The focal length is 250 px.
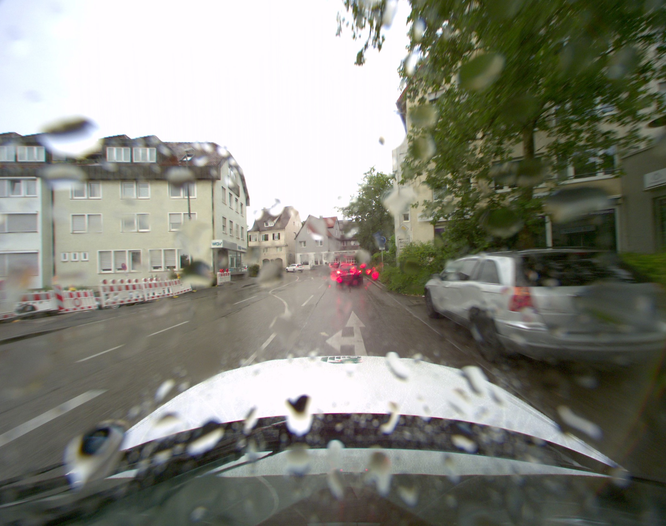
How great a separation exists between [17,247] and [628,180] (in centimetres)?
3805

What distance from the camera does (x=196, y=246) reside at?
21.1m

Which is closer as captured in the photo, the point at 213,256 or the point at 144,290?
the point at 144,290

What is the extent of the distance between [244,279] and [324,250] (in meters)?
24.9

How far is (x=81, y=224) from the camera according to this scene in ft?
67.2

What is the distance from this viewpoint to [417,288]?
35.1 ft

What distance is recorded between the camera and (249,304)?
10.2 metres

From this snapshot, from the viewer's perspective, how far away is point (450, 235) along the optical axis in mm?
8701

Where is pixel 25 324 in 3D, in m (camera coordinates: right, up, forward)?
(-9.52, -1.90, 7.60)

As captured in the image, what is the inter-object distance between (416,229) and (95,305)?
53.7 ft

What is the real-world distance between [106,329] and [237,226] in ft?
59.1

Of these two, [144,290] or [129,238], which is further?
[129,238]

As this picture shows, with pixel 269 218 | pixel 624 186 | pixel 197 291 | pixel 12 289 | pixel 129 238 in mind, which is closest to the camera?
pixel 12 289

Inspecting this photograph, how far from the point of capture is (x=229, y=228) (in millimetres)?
24501

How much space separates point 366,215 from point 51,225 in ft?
107

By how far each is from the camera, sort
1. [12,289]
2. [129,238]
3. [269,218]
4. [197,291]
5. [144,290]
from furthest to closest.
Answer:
[269,218] > [129,238] > [197,291] > [144,290] > [12,289]

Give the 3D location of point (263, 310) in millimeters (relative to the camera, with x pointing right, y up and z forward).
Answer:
(-2558, -1665, 8570)

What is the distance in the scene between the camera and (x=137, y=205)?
20.8 meters

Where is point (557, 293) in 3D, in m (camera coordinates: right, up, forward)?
(2.69, -0.39, 3.06)

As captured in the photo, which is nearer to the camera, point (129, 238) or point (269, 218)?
point (129, 238)

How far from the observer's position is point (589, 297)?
2965mm

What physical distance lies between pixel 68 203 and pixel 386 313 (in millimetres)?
27395

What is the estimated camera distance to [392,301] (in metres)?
9.34
